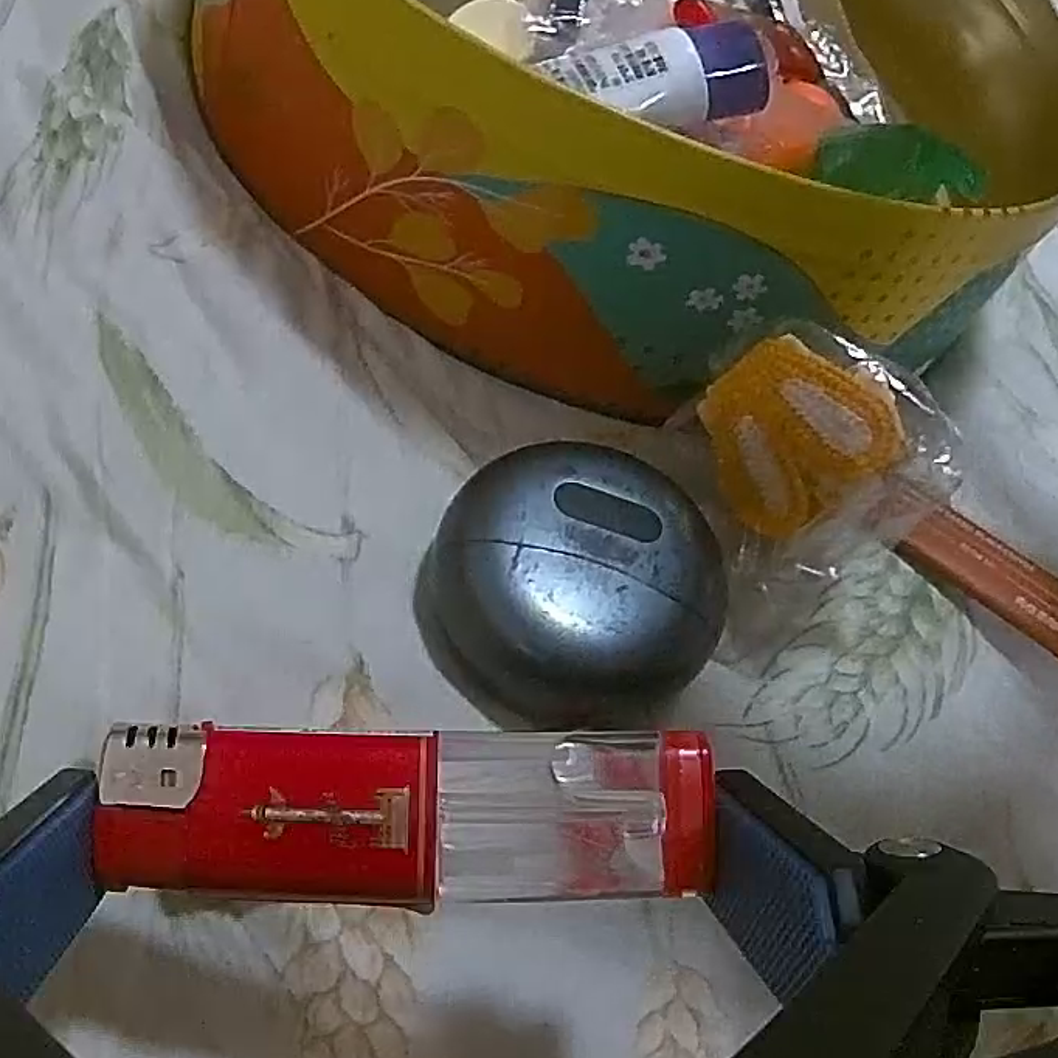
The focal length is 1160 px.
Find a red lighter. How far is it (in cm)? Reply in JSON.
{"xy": [401, 812], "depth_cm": 12.9}
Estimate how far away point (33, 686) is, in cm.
21.2
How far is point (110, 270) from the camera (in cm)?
26.9
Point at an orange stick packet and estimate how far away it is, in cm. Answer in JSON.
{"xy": [1055, 602], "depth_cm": 27.6}
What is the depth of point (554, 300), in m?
0.270
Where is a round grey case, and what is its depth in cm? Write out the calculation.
Location: (573, 580)
Endpoints: (416, 585), (728, 585)
Apparent size = 728 - 416 = 312 px
Real size ~ 6.8 cm
Distance = focal length * real size / apparent size = 1160 * 6.8 / 312 = 25.3 cm
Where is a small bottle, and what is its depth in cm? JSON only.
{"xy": [656, 69], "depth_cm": 25.6}
